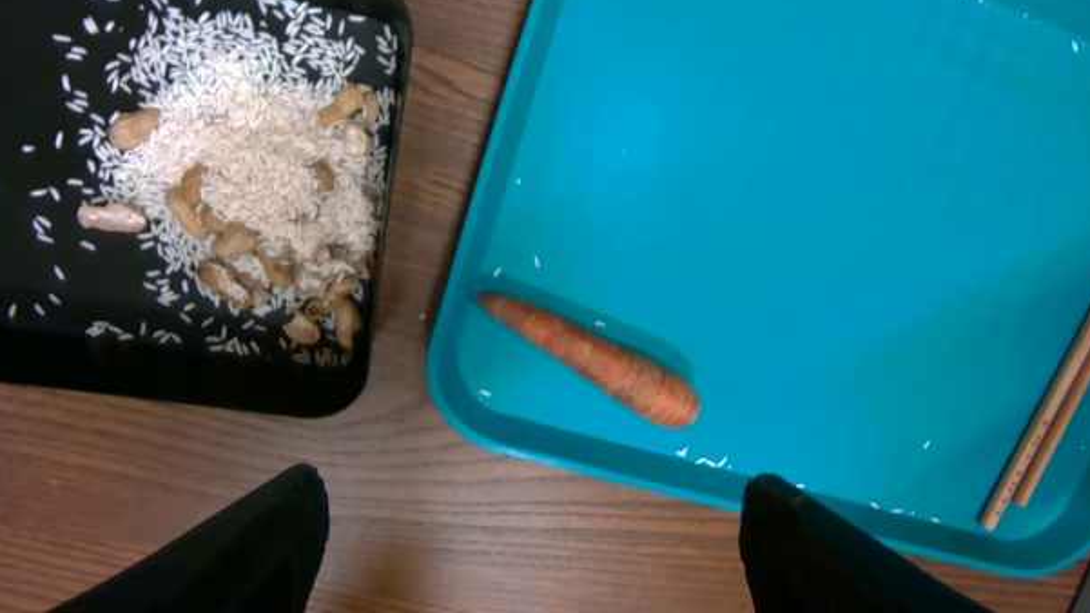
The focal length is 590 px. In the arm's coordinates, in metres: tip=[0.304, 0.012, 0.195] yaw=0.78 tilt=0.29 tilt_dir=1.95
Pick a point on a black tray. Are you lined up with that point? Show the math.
Black tray: at (24, 4)
Spot straight below the gripper: (487, 281)
Gap right in the image: about -0.193 m
Gap up in the image: about 0.121 m
Image right, in the arm's axes = (cos(yaw), sin(yaw)) = (cos(0.78), sin(0.78)) = (0.711, 0.703)
Image up, in the arm's axes = (-sin(yaw), cos(yaw)) = (-0.703, 0.711)
Move = gap right * image right + gap up * image up = -0.193 * (0.711, 0.703) + 0.121 * (-0.703, 0.711) = (-0.222, -0.050) m
New position = tip + move = (0.304, 0.012) + (-0.222, -0.050) = (0.082, -0.038) m
Distance to move = sqrt((-0.222)^2 + (-0.050)^2) = 0.228 m
Lined up (within 0.02 m)? 0.228 >= 0.02, so no
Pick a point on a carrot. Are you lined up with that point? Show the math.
Carrot: at (653, 392)
Spot straight below the gripper: (487, 281)
Gap right in the image: about 0.079 m
Gap up in the image: about -0.052 m
Image right, in the arm's axes = (cos(yaw), sin(yaw)) = (cos(0.78), sin(0.78)) = (0.711, 0.703)
Image up, in the arm's axes = (-sin(yaw), cos(yaw)) = (-0.703, 0.711)
Move = gap right * image right + gap up * image up = 0.079 * (0.711, 0.703) + (-0.052) * (-0.703, 0.711) = (0.093, 0.019) m
New position = tip + move = (0.304, 0.012) + (0.093, 0.019) = (0.397, 0.031) m
Distance to move = sqrt(0.093^2 + 0.019^2) = 0.095 m
Lined up (within 0.02 m)? 0.095 >= 0.02, so no
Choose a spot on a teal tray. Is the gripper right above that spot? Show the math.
Teal tray: at (798, 175)
Spot straight below the gripper: (487, 281)
Gap right in the image: about 0.156 m
Gap up in the image: about 0.052 m
Image right, in the arm's axes = (cos(yaw), sin(yaw)) = (cos(0.78), sin(0.78)) = (0.711, 0.703)
Image up, in the arm's axes = (-sin(yaw), cos(yaw)) = (-0.703, 0.711)
Move = gap right * image right + gap up * image up = 0.156 * (0.711, 0.703) + 0.052 * (-0.703, 0.711) = (0.074, 0.147) m
New position = tip + move = (0.304, 0.012) + (0.074, 0.147) = (0.378, 0.159) m
Distance to move = sqrt(0.074^2 + 0.147^2) = 0.165 m
Lined up (within 0.02 m)? 0.165 >= 0.02, so no
